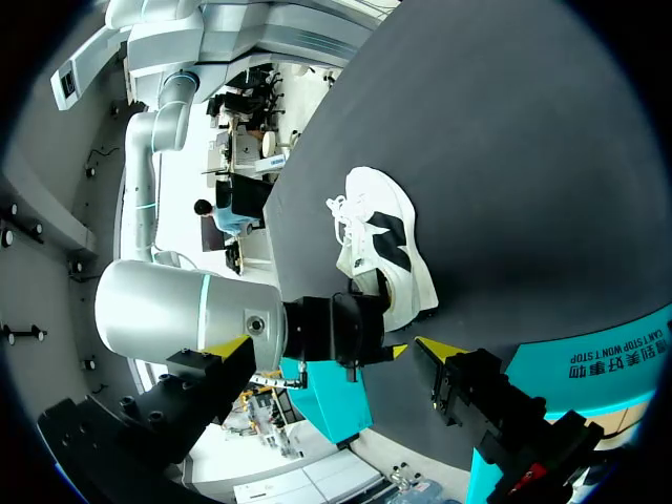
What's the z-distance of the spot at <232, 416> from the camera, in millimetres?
2450 millimetres
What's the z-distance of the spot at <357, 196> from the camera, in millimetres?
359 millimetres
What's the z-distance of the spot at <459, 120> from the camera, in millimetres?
234 millimetres
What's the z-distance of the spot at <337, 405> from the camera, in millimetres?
485 millimetres
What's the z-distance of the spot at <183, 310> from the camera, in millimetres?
147 millimetres
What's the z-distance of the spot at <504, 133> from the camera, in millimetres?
184 millimetres
